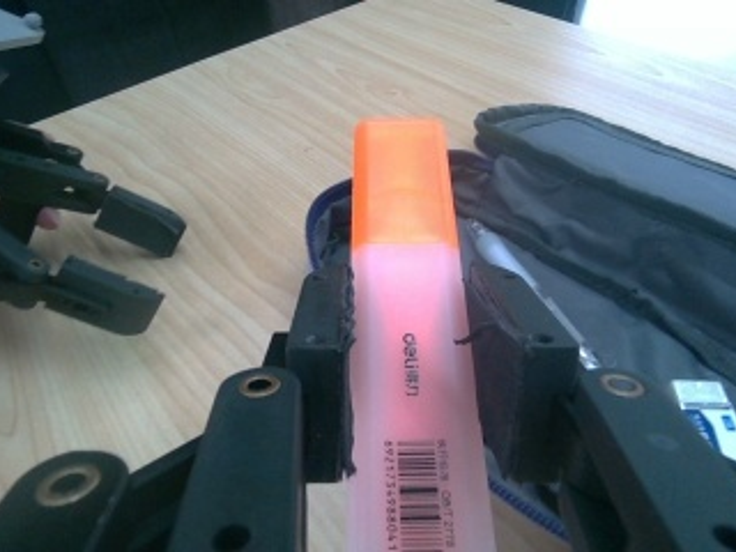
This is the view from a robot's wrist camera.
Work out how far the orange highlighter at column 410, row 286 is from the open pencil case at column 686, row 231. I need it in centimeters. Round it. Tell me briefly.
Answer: Around 17 centimeters.
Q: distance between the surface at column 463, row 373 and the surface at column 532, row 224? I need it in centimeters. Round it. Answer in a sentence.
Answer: That's roughly 18 centimeters.
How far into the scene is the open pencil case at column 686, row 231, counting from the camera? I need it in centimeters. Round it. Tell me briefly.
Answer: Depth: 21 centimeters.
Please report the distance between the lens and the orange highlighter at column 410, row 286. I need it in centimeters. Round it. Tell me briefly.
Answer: Approximately 10 centimeters.
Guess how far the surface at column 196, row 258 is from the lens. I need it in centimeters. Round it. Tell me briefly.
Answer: Around 26 centimeters.
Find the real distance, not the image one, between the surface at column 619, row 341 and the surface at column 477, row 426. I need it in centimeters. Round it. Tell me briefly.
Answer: Approximately 15 centimeters.
